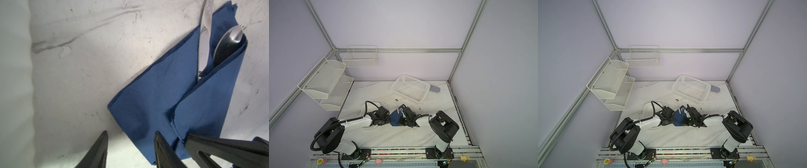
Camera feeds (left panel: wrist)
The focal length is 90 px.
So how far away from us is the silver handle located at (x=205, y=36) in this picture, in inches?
4.6 in
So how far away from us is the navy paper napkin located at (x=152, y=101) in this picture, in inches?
4.1 in
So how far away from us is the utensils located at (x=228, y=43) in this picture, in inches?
4.8 in
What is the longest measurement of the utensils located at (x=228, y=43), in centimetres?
4.8 cm
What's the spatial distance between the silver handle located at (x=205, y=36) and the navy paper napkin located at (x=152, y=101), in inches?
4.0 in
